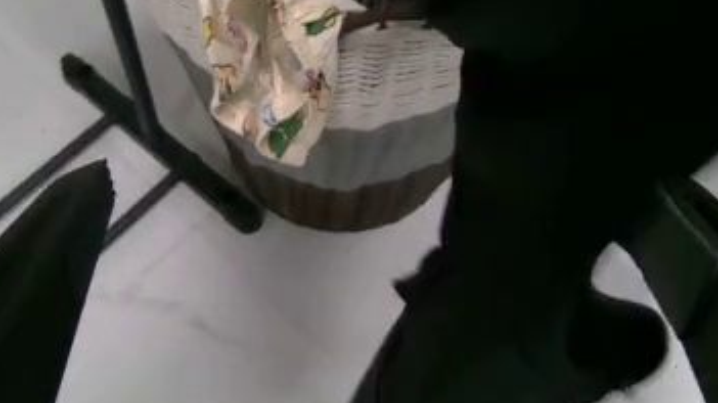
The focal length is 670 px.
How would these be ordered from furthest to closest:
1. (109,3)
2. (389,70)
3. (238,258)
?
(238,258) → (109,3) → (389,70)

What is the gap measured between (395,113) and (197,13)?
0.697 ft

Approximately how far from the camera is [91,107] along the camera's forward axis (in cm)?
99.1

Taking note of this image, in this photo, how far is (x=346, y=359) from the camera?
2.868 feet

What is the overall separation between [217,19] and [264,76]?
2.28 inches

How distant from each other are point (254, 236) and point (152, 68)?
0.336 meters

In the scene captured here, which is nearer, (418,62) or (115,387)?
(418,62)

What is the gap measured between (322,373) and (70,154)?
1.573 feet

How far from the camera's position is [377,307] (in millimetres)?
912

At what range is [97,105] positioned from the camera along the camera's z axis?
97.6cm

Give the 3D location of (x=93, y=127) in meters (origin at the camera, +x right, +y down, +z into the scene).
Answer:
(-0.398, -0.110, 0.964)

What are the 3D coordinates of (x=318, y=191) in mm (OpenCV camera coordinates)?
(-51, -12, 815)

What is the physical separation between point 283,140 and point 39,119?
0.578 metres

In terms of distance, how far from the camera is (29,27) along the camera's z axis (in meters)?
1.038

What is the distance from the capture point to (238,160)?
84.2cm

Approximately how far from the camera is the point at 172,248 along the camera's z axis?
35.67 inches

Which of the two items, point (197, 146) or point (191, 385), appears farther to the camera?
point (197, 146)

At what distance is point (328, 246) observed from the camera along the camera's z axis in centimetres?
94.1

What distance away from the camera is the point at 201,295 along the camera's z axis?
882mm

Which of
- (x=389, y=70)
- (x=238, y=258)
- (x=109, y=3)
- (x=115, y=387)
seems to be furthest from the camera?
(x=238, y=258)

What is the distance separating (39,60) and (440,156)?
0.659 m

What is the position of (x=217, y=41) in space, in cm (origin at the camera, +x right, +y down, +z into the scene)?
(-11.3, -12.8, 52.4)

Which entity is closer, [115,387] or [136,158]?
[115,387]
